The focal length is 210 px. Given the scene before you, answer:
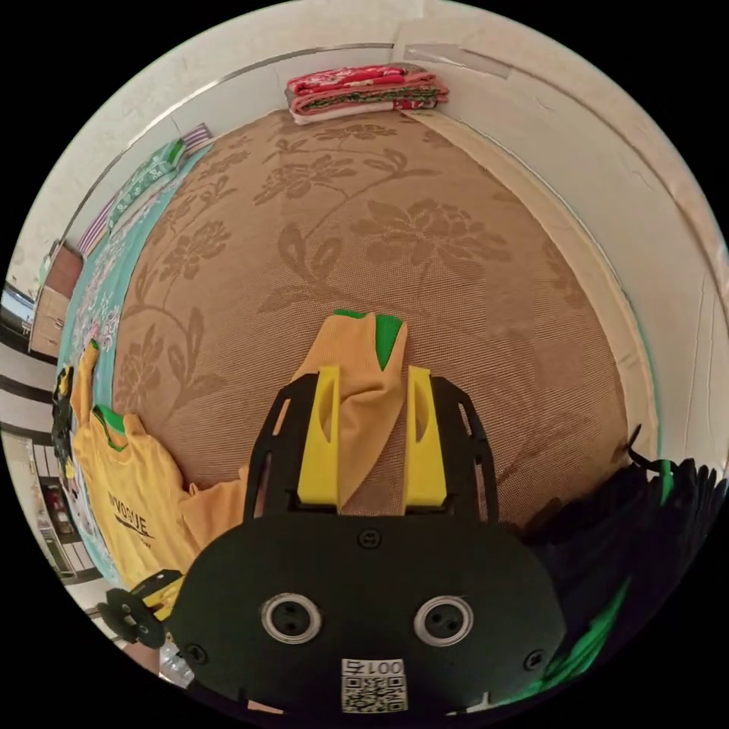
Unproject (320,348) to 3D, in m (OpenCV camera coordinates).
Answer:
(-0.048, -0.024, 0.218)

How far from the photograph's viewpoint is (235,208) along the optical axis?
296mm

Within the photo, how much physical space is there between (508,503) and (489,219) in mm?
382

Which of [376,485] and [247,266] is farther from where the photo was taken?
[247,266]

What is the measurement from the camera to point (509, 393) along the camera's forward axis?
19.9cm

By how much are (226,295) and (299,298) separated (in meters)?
0.121

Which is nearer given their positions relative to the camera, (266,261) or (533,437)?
(533,437)

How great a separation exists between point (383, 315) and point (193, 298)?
11.86 inches

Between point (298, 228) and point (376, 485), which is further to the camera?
point (298, 228)

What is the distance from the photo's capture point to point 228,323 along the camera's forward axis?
24.4cm

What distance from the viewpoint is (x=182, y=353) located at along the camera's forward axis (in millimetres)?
245

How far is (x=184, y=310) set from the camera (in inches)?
10.24

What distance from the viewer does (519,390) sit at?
19.9 cm

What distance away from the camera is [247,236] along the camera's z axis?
0.895ft

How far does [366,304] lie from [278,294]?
113 millimetres

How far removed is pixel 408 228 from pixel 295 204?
7.60 inches

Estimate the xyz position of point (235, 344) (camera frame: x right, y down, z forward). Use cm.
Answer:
(-16.5, -3.4, 23.7)

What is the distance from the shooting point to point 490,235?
0.238 m

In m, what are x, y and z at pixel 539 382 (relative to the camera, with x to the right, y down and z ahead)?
(0.199, 0.012, 0.197)

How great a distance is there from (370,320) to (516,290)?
0.193 m

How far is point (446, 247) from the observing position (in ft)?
0.785
